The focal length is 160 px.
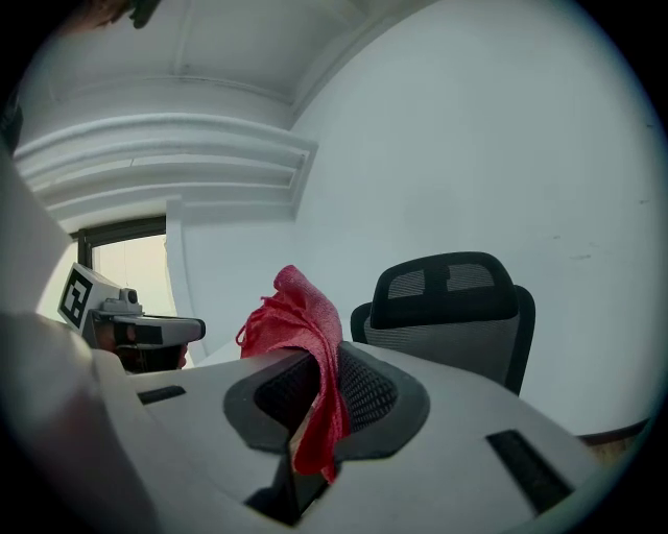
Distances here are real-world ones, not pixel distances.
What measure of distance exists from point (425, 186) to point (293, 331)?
0.741 meters

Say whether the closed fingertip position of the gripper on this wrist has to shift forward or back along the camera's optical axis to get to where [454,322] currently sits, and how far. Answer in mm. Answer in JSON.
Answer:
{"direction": "forward", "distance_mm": 227}

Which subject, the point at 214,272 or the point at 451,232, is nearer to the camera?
the point at 451,232

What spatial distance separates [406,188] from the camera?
2.115 feet

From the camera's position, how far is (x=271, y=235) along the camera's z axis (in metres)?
1.294

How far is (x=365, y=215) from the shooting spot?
836mm

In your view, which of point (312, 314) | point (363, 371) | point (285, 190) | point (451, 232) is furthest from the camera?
point (285, 190)

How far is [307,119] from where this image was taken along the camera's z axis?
3.527ft

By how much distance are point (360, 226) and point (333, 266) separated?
352 millimetres

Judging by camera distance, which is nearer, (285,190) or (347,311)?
(347,311)

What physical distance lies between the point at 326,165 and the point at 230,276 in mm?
1060

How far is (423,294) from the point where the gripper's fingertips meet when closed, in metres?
0.341

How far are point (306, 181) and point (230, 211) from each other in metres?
0.660

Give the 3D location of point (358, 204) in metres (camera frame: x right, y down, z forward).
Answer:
(0.138, -0.342, 0.861)

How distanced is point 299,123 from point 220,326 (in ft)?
6.038

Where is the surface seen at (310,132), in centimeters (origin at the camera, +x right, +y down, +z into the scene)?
(-19.7, -109.2, 107.3)

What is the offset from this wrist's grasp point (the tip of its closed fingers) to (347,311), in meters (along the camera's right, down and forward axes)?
(0.093, 0.263, 0.937)

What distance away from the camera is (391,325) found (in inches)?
15.56

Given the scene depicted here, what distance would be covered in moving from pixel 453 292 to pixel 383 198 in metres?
0.580

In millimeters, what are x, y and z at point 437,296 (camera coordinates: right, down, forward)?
(255, 79, 344)

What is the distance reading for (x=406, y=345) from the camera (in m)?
0.393

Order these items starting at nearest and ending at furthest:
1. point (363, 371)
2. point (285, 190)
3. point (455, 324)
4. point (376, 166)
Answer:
point (363, 371)
point (455, 324)
point (376, 166)
point (285, 190)

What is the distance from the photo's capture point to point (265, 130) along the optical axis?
778 millimetres

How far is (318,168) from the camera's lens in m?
1.063

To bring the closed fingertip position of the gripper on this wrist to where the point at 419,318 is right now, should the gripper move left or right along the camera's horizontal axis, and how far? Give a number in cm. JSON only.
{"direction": "right", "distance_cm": 22.6}

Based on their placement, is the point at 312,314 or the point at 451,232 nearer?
the point at 312,314

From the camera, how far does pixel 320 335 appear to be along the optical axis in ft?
0.339
